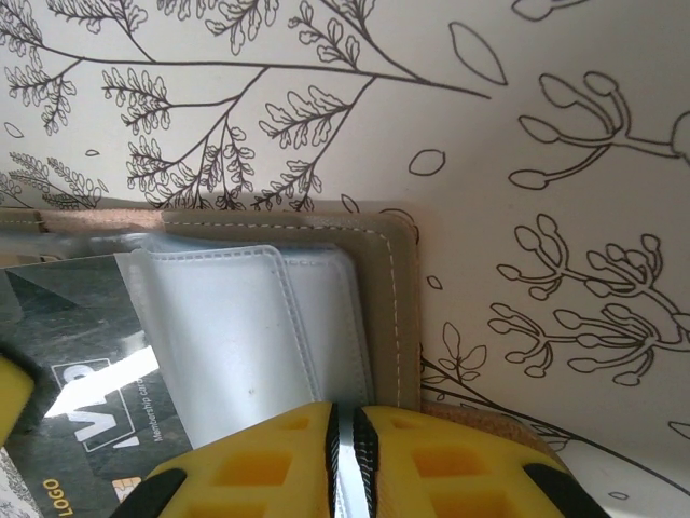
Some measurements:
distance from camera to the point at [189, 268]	9.2cm
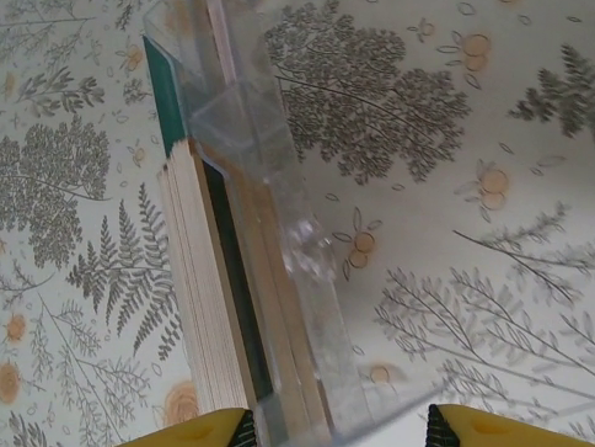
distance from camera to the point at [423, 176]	20.5cm
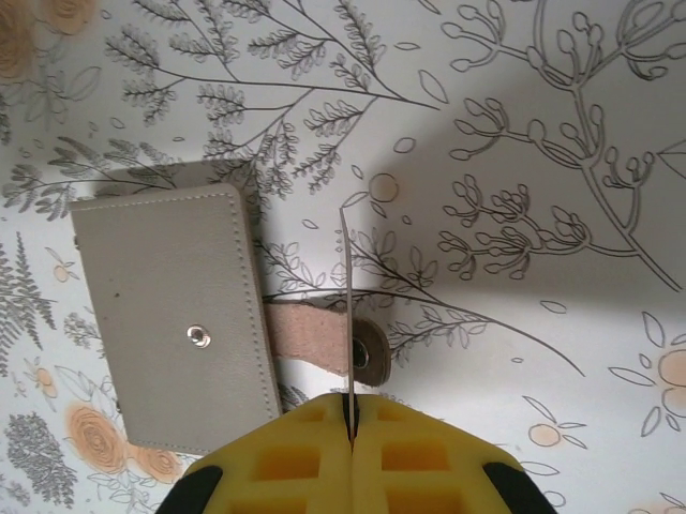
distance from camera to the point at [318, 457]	6.7cm
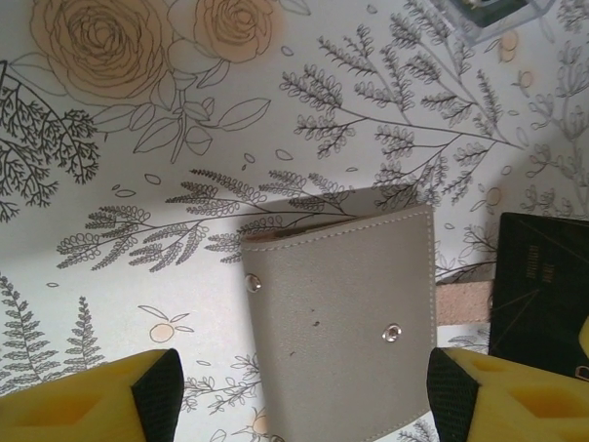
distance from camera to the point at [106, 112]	12.3cm
